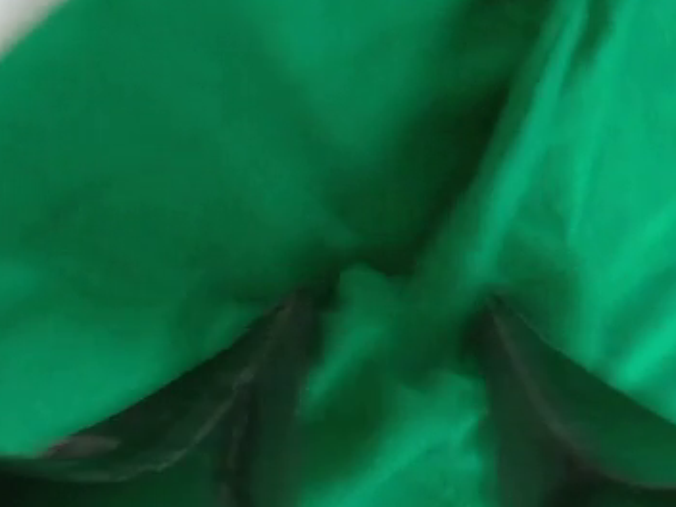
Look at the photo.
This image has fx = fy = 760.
From the viewpoint of this photo, the spot at <496, 227> is 14 cm away.
The range from the camera to the spot at <160, 25> is 13 cm.
From where the picture was taken, the spot at <358, 496> is about 18 cm away.
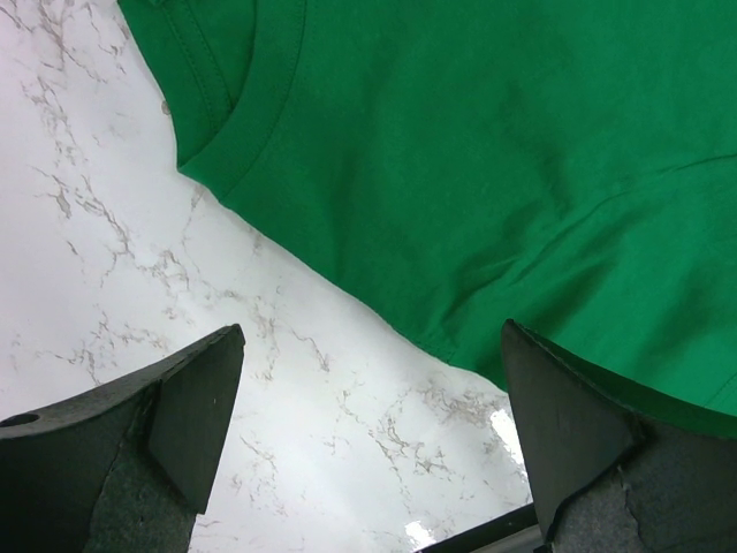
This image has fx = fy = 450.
From the viewpoint of this photo, the spot at <226, 217> is 21 cm away.
The range from the camera to the spot at <638, 171> is 19 cm.
From where the picture was taken, the spot at <95, 27> is about 18 cm away.
